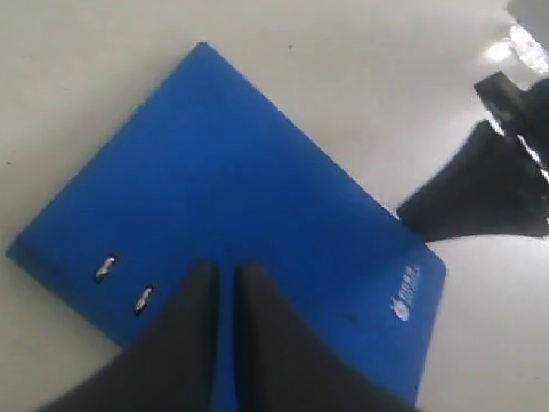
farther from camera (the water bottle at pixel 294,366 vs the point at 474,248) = Not in the image.
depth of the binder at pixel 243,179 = 25.9cm.
